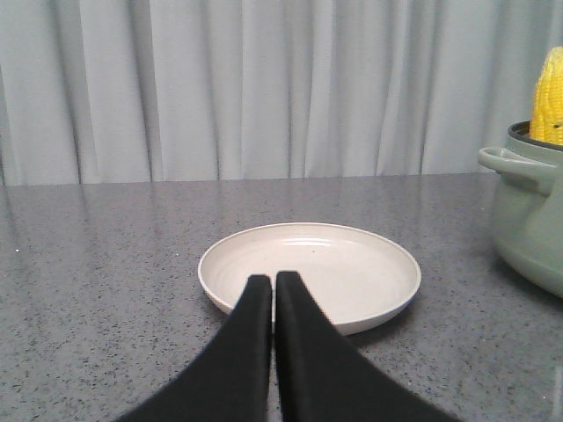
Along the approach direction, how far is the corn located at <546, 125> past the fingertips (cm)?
29.5

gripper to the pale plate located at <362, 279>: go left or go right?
right

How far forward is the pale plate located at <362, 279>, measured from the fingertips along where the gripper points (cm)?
25.1

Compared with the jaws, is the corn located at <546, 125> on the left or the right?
right

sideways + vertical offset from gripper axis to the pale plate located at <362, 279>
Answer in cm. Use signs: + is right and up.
[9.0, -15.4]

